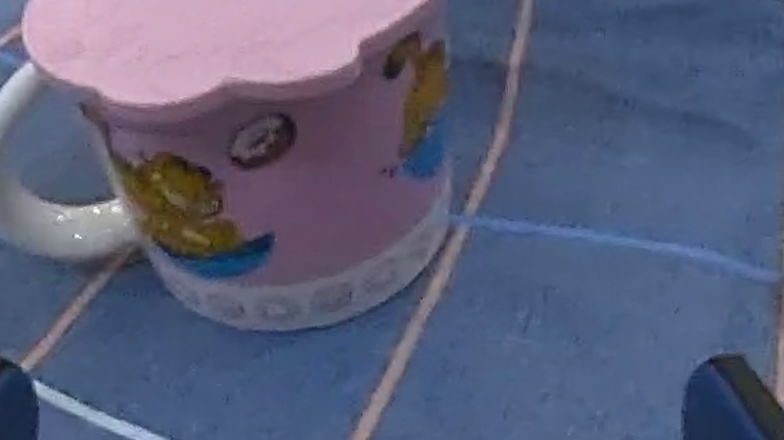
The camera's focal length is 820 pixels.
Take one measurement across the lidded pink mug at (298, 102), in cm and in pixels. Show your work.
Real span ≈ 8.1 cm
Edge pixels: (66, 95), (443, 107)
Span in pixels = √((443 - 66)² + (107 - 95)²) = 377 px
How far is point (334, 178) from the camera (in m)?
0.169
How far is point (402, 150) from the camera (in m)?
0.177
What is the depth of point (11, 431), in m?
0.096
